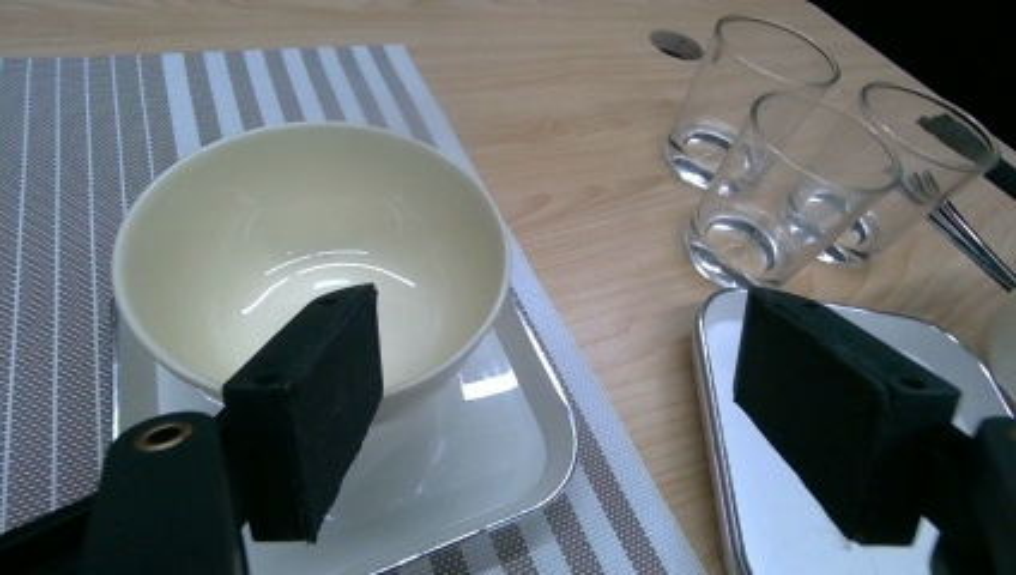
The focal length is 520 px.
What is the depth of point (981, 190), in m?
0.401
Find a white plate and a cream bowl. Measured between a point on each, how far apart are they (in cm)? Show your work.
White plate: pixel (463, 463), depth ≈ 20.2 cm
Cream bowl: pixel (305, 209), depth ≈ 21.5 cm
Offset in the image plane ≈ 12.1 cm
Depth offset = 21.5 − 20.2 = 1.3 cm
Total distance = √(offset in the image plane² + depth offset²) = √(12.1² + 1.3²) = 12.2 cm
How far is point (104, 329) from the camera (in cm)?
20.8
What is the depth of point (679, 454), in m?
0.224
